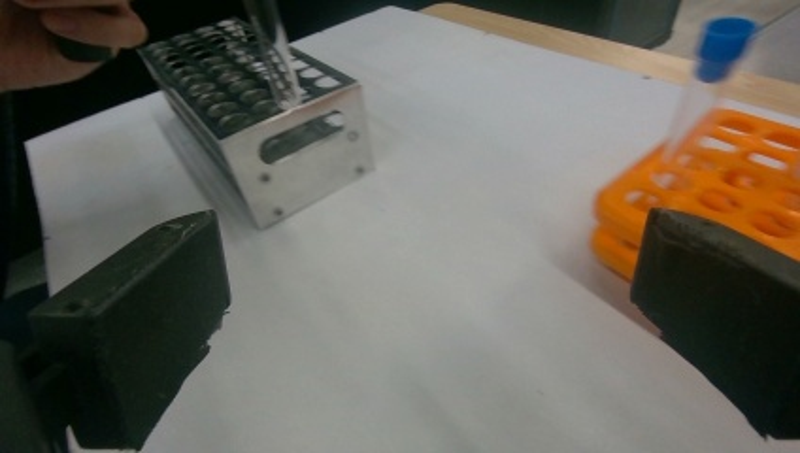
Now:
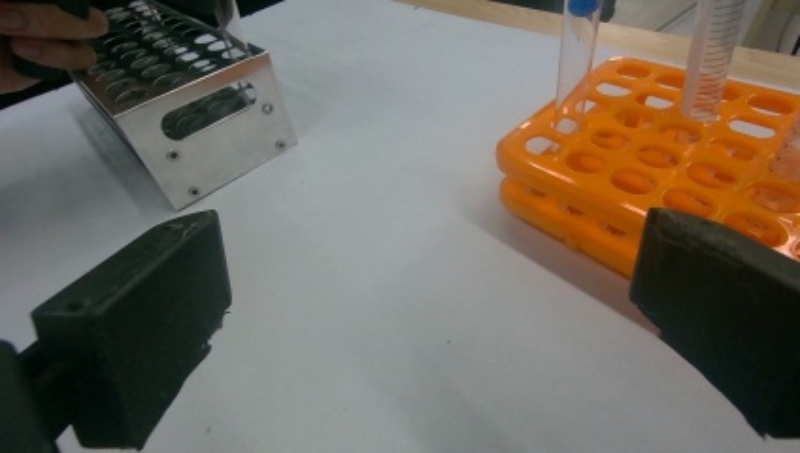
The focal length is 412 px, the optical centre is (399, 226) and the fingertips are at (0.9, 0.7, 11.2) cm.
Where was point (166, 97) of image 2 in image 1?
[267, 124]
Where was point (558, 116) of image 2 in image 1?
[658, 169]
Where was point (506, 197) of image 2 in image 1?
[597, 246]
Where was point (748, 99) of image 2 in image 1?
out of view
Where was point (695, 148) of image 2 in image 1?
out of view
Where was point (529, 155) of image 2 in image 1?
[625, 207]
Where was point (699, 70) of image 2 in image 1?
out of view
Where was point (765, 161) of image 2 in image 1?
out of view
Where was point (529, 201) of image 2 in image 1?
[619, 251]
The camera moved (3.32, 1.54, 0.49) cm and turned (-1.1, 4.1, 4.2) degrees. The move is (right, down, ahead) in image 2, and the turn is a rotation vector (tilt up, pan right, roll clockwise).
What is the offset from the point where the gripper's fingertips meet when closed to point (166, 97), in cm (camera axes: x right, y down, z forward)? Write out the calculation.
In image 1: (267, 124)
Lens distortion: small
Without the rotation = (267, 124) rotated by (1.1, -4.1, -4.2) degrees = (225, 124)
Parallax in x = 225 - 166 = 59 px
Pixels from centre = 225 - 399 = -174 px
Depth = (focal length * move right - pixels from centre * move ahead) / parallax = (412 * 3.32 - (-174) * 0.49) / 59 = (1367.84 - (-85.26)) / 59 = 1453.1 / 59 = 24.6 cm
Right of the camera = (x - centre x) * depth / focal length = (166 - 399) * 24.6 / 412 = -13.9 cm
Down from the camera = (y - centre y) * depth / focal length = (97 - 226) * 24.6 / 412 = -7.7 cm
From the fingertips = (right, down, depth) - fingertips = (-13.9, -7.7, 24.6) - (0.9, 0.7, 11.2) = (-14.8, -8.4, 13.4) cm
Would closing now pinch that exact spot? no
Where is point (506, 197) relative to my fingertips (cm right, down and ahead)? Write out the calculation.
In image 1: (597, 246)
Lens distortion: small
Without the rotation = (597, 246) rotated by (1.1, -4.1, -4.2) degrees = (562, 225)
Parallax in x = 562 - 506 = 56 px
Pixels from centre = 562 - 399 = 163 px
Depth = (focal length * move right - pixels from centre * move ahead) / parallax = (412 * 3.32 - 163 * 0.49) / 56 = (1367.84 - 79.87) / 56 = 1287.97 / 56 = 23.0 cm
Right of the camera = (x - centre x) * depth / focal length = (506 - 399) * 23.0 / 412 = 6.0 cm
Down from the camera = (y - centre y) * depth / focal length = (197 - 226) * 23.0 / 412 = -1.6 cm
From the fingertips = (right, down, depth) - fingertips = (6.0, -1.6, 23.0) - (0.9, 0.7, 11.2) = (5.1, -2.3, 11.8) cm
Would closing now pinch that exact spot? no
